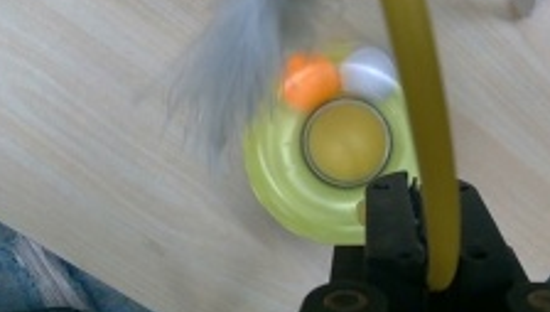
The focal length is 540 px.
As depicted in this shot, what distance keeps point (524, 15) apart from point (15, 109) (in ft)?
0.861

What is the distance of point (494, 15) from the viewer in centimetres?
26.7

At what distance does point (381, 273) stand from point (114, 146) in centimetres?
23.4

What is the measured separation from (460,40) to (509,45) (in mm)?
27

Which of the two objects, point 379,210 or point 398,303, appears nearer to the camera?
point 398,303

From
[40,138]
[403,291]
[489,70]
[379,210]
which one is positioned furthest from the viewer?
[40,138]

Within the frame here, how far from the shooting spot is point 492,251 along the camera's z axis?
7.8 centimetres

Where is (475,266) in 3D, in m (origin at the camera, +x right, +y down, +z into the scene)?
(0.030, 0.017, 0.075)

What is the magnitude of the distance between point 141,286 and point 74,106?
0.100 meters

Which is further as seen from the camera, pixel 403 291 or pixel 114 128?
pixel 114 128

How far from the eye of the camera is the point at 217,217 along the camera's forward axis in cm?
29.5

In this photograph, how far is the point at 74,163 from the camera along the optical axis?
29.5 cm

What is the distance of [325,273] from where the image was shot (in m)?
0.295

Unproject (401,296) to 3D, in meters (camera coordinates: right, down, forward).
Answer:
(0.019, 0.021, 0.078)

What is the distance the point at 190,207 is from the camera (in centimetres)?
29.5

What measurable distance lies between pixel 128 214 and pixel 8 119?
0.074 meters

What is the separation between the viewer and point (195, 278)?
11.89 inches

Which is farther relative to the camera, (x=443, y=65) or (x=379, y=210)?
(x=443, y=65)

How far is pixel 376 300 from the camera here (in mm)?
71

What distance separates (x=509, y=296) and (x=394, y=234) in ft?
0.077

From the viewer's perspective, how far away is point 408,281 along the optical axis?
78 mm

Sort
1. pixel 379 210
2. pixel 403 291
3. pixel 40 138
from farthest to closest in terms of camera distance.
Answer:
1. pixel 40 138
2. pixel 379 210
3. pixel 403 291

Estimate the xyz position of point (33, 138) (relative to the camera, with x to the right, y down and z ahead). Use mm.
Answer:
(-119, -8, 294)
